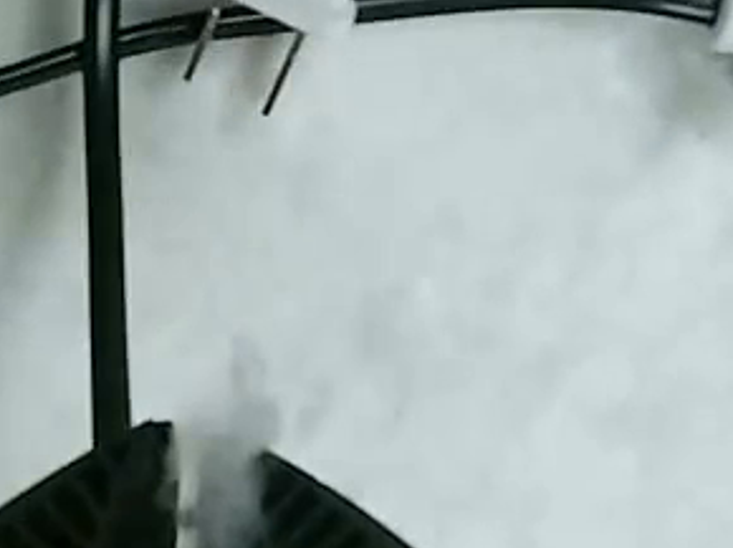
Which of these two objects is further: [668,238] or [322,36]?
[668,238]

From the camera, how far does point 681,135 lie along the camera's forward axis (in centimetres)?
18.0

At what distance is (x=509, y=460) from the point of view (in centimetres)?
18.2

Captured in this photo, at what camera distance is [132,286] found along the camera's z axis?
0.572 feet

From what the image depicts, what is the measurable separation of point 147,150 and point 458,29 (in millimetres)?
50

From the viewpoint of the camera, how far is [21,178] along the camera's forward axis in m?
0.171

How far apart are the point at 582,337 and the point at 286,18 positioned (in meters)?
0.068

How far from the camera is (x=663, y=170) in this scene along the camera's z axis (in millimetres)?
180

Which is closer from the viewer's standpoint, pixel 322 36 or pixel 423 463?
pixel 322 36

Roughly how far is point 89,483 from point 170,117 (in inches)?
2.69

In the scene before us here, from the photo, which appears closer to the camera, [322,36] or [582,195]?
[322,36]

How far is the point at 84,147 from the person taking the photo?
172mm

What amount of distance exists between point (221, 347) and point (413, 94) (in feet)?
0.160

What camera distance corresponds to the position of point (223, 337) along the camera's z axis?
177 mm

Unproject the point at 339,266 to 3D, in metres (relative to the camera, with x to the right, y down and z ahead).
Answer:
(-0.004, -0.001, 0.177)

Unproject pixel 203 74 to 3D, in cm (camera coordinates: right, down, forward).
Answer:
(-2.5, -3.0, 17.2)

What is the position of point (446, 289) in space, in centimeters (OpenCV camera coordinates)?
(1.2, 0.2, 17.9)

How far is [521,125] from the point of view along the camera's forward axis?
17.7 centimetres

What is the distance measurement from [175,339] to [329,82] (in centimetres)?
4.6

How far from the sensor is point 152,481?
12.8 cm

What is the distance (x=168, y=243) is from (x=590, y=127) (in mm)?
67
